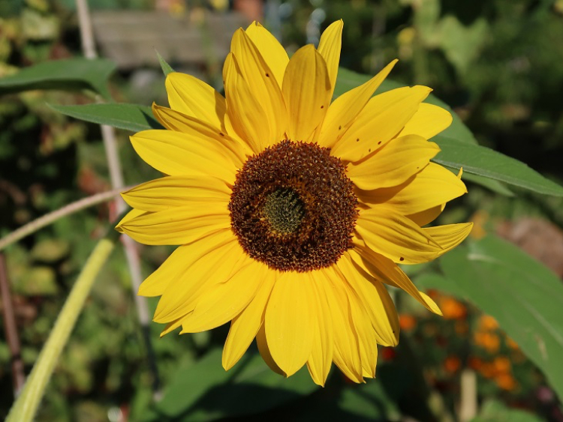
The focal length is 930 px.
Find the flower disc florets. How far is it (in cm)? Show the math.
Location: (293, 208)
Edge pixels: (272, 146), (314, 267)
Size in the image = √((314 − 272)² + (267 − 146)²) = 128 px
Real size ≈ 5.7 cm
Depth = focal length × real size / size in the image = 930 × 5.7 / 128 = 41.4 cm
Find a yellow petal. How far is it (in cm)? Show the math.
Location: (260, 85)
Edge pixels: (238, 30), (281, 139)
Size in the image = √((281 − 238)² + (139 − 30)²) = 117 px
Real size ≈ 4.6 cm
Depth = focal length × real size / size in the image = 930 × 4.6 / 117 = 36.6 cm
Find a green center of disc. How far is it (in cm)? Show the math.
Location: (284, 211)
Edge pixels: (281, 188), (287, 234)
Size in the image = √((287 − 281)² + (234 − 188)²) = 46 px
Real size ≈ 2.1 cm
Depth = focal length × real size / size in the image = 930 × 2.1 / 46 = 42.5 cm
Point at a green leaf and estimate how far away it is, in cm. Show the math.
Location: (113, 115)
Edge pixels: (49, 106), (161, 127)
Size in the image = √((161 − 49)² + (127 − 106)²) = 114 px
Real size ≈ 4.6 cm
Depth = focal length × real size / size in the image = 930 × 4.6 / 114 = 37.5 cm
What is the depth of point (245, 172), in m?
0.400
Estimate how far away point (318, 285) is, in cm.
40.9
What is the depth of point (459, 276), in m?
0.462
